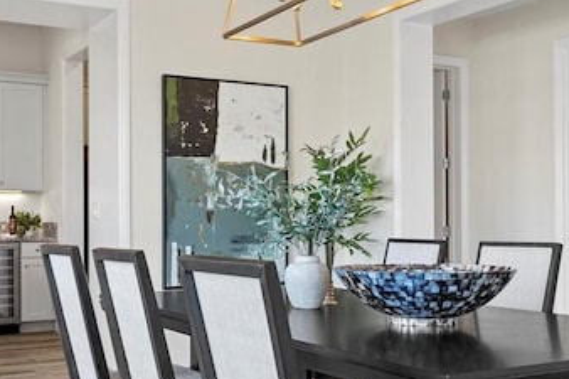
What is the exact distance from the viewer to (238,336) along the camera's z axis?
63.5 inches

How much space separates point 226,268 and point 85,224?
239 inches

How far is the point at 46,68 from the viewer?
7884 mm

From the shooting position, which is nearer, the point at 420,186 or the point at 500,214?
the point at 420,186

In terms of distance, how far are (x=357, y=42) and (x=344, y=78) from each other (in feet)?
0.93

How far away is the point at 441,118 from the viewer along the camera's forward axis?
23.3ft

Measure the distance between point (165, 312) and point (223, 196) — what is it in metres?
2.94

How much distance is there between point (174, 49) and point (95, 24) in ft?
2.01

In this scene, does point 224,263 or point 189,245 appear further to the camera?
point 189,245

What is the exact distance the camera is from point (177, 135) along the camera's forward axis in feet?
17.6

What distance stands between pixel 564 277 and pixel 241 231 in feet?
8.10

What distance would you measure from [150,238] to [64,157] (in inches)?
97.1

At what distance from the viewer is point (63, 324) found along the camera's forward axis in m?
2.76

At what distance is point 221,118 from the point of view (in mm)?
5542

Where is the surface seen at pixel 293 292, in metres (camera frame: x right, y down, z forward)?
(0.03, 0.35, 2.75)

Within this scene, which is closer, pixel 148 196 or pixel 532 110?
pixel 148 196

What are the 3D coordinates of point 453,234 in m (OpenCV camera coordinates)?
(1.48, 0.40, 7.14)

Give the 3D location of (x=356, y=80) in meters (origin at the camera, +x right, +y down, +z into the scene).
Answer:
(0.52, -0.80, 5.96)

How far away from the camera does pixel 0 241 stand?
709cm

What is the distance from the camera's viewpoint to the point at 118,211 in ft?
17.1

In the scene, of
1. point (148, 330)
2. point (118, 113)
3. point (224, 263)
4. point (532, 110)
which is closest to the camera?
point (224, 263)

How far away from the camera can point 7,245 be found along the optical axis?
716 centimetres

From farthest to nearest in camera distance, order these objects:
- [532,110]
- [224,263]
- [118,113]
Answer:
[532,110], [118,113], [224,263]
